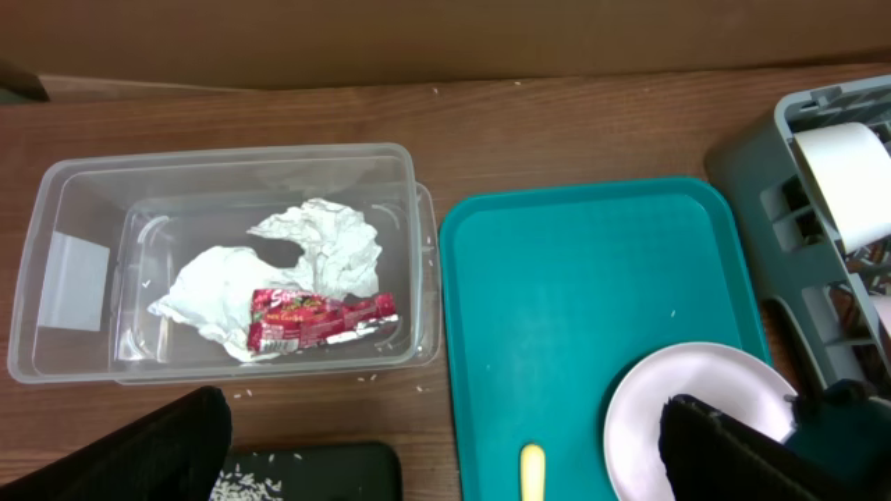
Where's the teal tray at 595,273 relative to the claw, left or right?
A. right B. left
A
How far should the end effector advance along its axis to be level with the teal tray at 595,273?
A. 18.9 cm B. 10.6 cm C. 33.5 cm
C
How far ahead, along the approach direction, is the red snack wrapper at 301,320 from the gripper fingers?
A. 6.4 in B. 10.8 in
B
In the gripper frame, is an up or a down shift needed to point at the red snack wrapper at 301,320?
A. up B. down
B
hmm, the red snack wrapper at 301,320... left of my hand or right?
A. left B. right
A
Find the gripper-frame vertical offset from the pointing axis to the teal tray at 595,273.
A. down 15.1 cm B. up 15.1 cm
A
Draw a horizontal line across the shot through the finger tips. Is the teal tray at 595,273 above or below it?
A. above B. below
A
